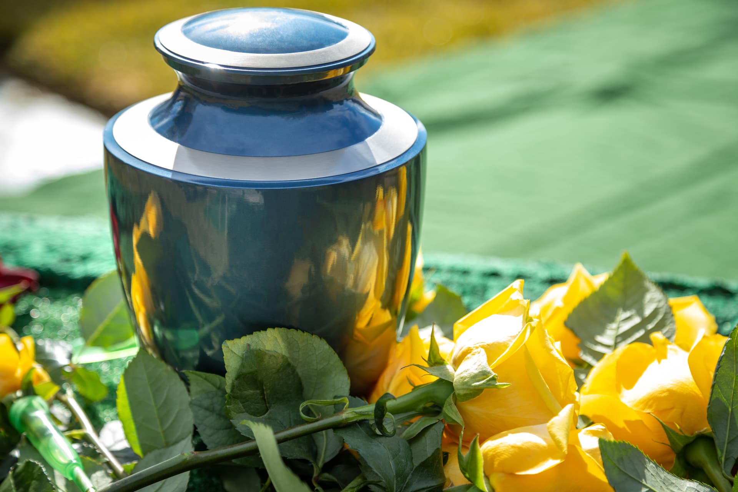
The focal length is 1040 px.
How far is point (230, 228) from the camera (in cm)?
56.7
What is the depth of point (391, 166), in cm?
58.2
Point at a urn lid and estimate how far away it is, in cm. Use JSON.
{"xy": [265, 44], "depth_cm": 57.5}
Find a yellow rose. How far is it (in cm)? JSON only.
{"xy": [511, 366], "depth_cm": 55.1}
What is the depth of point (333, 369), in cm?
58.2
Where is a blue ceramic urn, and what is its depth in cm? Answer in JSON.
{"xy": [266, 191], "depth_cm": 55.5}
